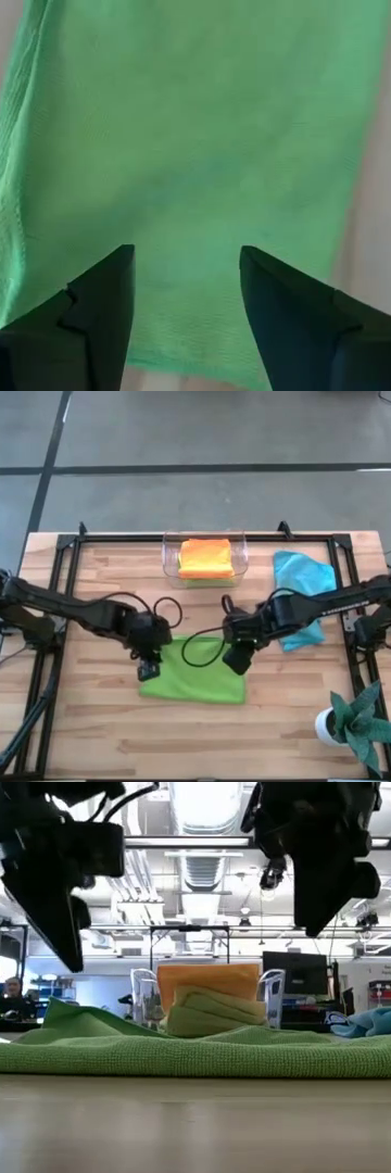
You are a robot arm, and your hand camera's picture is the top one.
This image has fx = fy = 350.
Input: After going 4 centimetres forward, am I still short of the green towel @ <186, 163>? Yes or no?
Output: Yes.
